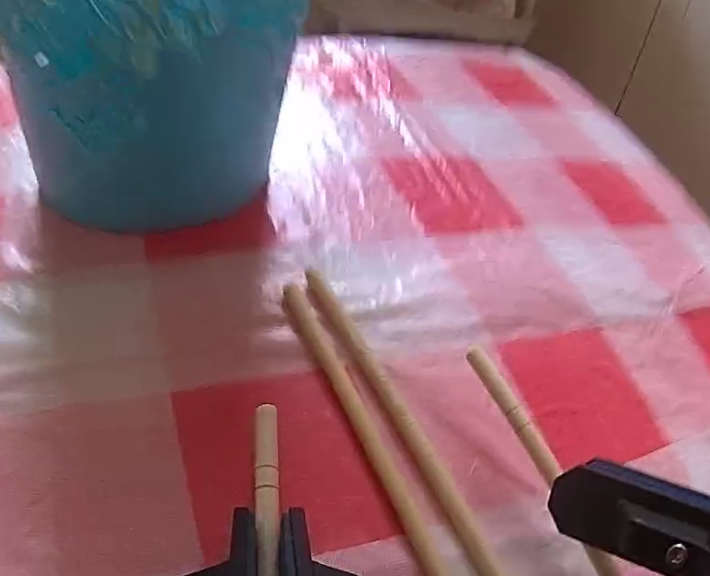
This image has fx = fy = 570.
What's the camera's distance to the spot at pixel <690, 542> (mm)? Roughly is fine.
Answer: 98 mm.
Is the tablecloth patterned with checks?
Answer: Yes, it's checkered.
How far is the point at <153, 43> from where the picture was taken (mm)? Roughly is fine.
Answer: 145 mm.
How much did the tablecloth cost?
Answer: The photo can't tell us its price.
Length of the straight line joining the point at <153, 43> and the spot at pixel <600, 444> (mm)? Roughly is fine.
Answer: 186 mm.
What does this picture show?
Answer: Several thin wooden sticks, one of them between the black jaws of a gripper, are seen over a red-and-white checkered tablecloth with a teal container behind them.
